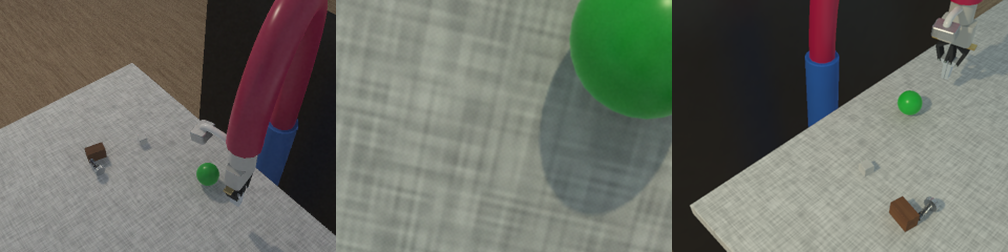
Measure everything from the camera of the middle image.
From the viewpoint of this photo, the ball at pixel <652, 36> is 155 mm away.
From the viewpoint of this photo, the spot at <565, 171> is 219 mm away.
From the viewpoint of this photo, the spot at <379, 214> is 225 mm away.
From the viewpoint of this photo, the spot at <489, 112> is 217 mm away.
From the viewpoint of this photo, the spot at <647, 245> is 222 mm away.
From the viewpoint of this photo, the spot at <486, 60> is 214 mm away.
